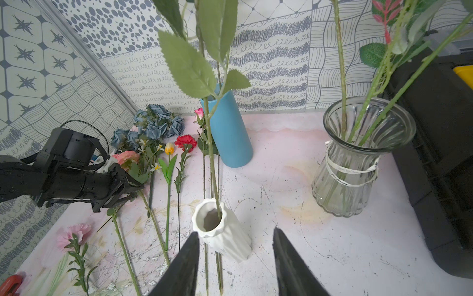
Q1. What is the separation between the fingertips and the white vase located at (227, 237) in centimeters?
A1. 16.5 cm

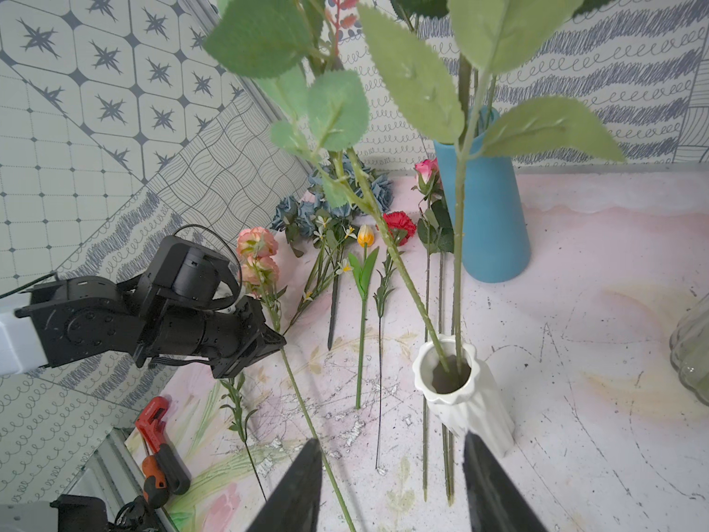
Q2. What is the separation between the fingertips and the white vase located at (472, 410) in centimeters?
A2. 16.1 cm

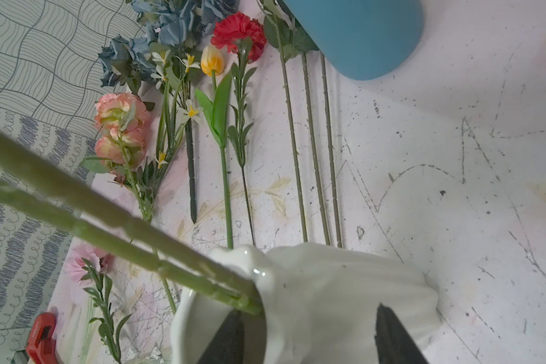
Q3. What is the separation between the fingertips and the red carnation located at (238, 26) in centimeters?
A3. 36.3 cm

